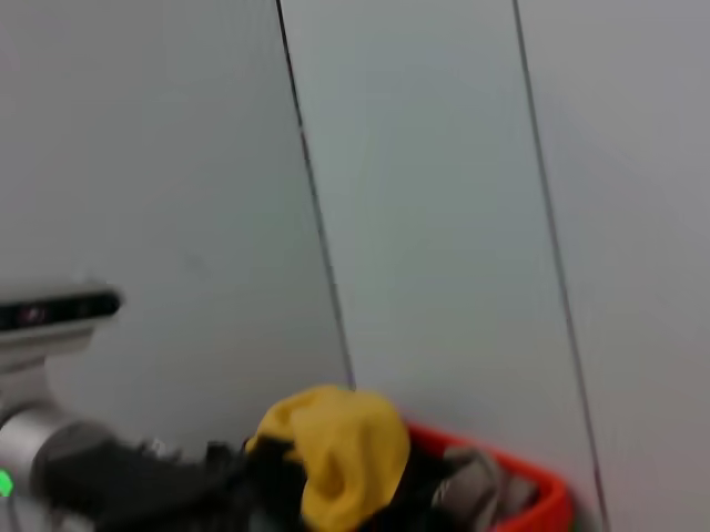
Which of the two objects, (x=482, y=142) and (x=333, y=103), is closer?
(x=482, y=142)

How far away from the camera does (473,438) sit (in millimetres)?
606

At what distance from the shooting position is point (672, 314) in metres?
0.406

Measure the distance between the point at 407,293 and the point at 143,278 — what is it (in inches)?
11.17

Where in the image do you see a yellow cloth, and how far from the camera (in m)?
(338, 448), 0.504 m

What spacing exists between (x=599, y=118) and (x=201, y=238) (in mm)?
457

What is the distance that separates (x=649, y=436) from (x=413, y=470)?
0.178 metres

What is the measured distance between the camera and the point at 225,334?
29.70 inches

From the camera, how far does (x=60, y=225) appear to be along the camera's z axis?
68.1 centimetres

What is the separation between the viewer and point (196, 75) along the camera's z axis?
2.389 ft

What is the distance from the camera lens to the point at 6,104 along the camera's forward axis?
65.5 centimetres

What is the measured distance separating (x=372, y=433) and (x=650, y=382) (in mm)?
203

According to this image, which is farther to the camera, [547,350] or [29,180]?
[29,180]

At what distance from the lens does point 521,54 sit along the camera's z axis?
465mm

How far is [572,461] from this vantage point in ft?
1.663

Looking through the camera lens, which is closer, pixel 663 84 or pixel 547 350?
pixel 663 84

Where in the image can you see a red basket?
(533, 488)

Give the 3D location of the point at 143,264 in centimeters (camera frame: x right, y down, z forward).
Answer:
(-23.2, -0.4, 71.6)

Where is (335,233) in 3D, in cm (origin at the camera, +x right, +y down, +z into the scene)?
(-3.0, -3.9, 76.0)
